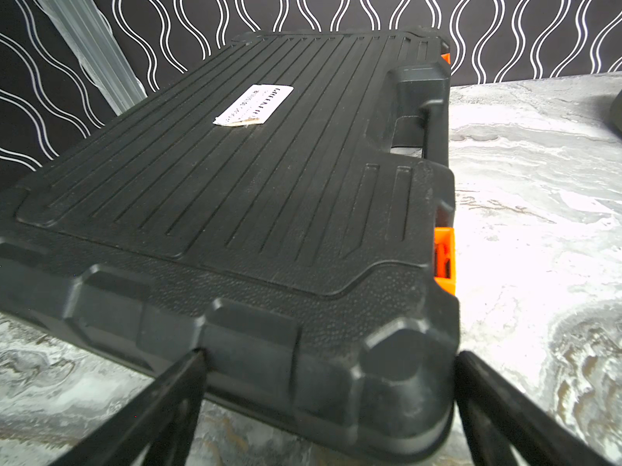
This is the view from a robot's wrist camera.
**Depth to the spot at 98,413, please. (in mm) Number only.**
162

**what is distance of the spot at 357,219 to the camera
(in mm) Number only.**
115

**Determine whether the spot at 599,62 or the spot at 166,241 is closer to the camera.**
spot at 166,241

